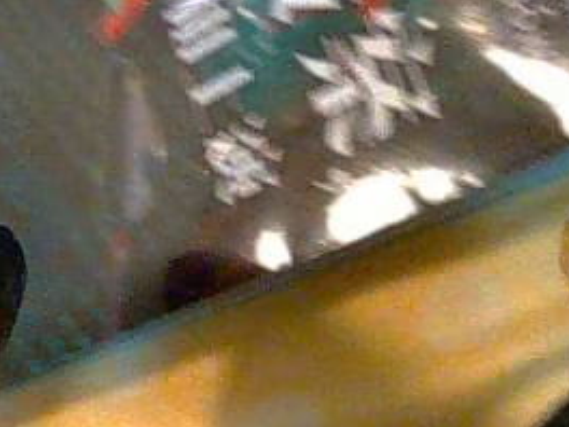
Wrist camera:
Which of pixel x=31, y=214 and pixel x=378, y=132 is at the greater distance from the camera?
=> Pixel x=31, y=214
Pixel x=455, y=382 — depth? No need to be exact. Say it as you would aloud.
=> Twelve centimetres
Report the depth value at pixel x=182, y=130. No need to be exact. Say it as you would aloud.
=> Thirteen centimetres
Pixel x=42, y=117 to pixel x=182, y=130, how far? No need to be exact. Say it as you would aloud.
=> Three centimetres
